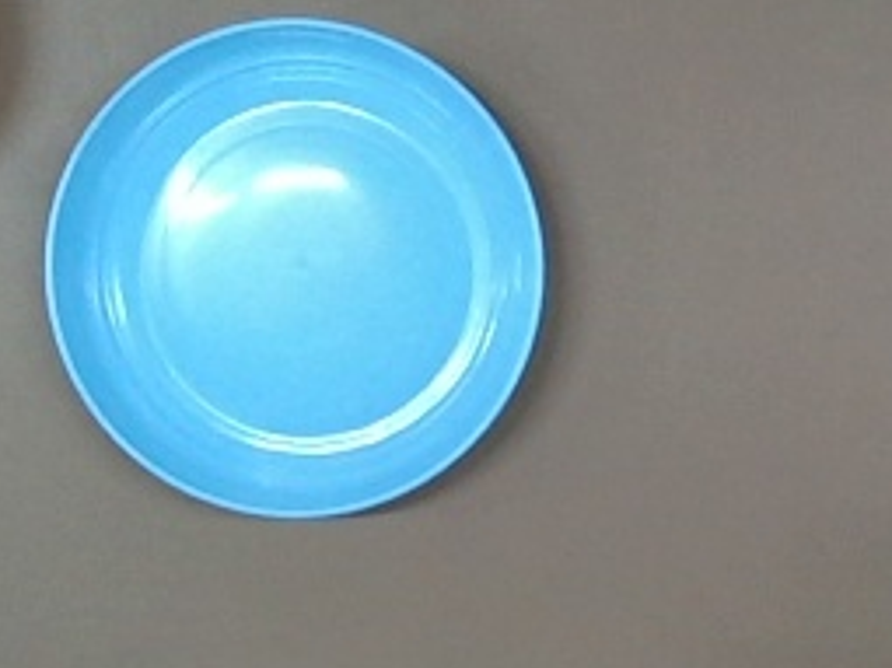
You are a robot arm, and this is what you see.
Which horizontal direction should the blue plate seen at (295, 232) be moved so that it is in the centre of the image, not off to one side?
A) left B) right

B)

Is the blue plate seen at (295, 232) wider than a width of 50 cm?
A) No B) Yes

A)

